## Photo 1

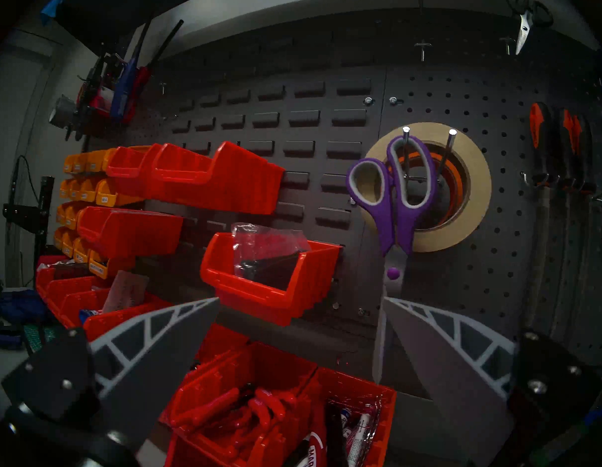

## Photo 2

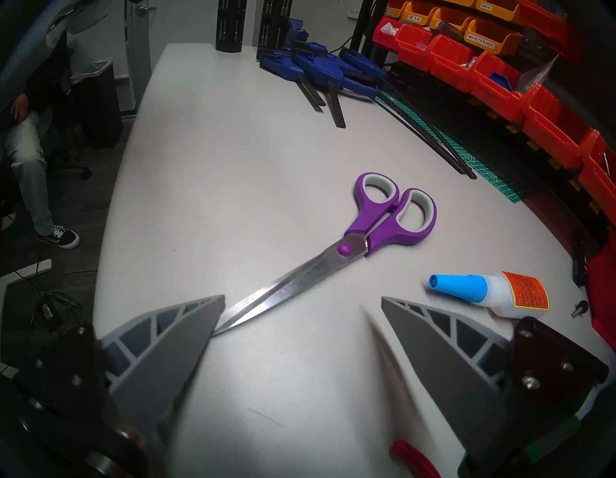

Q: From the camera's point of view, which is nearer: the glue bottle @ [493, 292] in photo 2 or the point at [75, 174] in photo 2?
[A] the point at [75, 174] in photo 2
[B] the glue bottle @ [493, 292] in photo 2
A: B
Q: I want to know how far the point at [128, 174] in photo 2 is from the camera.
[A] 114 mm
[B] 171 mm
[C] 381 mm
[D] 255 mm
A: B
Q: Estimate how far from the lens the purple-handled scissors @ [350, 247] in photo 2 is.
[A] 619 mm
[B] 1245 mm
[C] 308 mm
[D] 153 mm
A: D
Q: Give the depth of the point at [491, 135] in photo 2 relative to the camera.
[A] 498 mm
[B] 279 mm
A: A
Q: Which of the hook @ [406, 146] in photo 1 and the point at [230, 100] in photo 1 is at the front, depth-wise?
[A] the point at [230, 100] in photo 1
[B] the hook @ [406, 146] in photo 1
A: B
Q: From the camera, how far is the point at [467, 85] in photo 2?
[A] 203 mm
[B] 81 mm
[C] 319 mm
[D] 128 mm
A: C
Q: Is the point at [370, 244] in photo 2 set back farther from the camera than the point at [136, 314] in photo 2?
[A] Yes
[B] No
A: A
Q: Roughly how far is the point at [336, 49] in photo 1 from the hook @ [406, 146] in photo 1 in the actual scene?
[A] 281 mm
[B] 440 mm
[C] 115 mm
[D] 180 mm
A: A
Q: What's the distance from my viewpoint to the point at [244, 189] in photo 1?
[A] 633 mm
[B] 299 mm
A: B
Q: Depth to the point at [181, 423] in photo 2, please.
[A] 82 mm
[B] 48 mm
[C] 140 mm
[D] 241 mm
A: A
